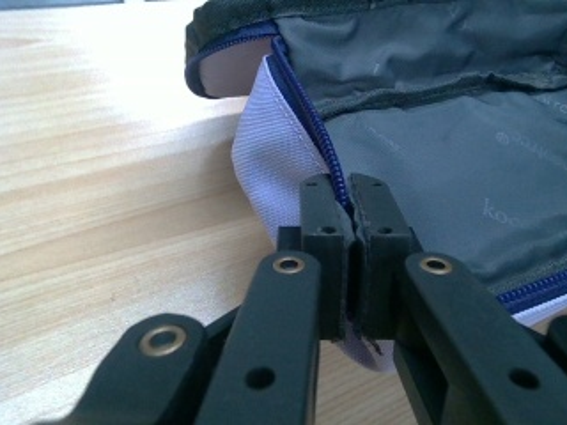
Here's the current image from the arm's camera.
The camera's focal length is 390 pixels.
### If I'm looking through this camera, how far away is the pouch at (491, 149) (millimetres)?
The pouch at (491, 149) lies at roughly 161 mm from the camera.

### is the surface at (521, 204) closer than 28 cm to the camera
Yep

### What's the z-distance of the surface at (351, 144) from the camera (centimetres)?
The depth of the surface at (351, 144) is 15.0 cm.

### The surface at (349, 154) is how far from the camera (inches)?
The surface at (349, 154) lies at roughly 5.8 in from the camera.

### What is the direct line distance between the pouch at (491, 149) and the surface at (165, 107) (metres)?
A string stretched from the pouch at (491, 149) to the surface at (165, 107) would measure 0.194 m.

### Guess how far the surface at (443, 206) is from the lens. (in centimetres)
The range from the camera to the surface at (443, 206) is 13.9 cm.

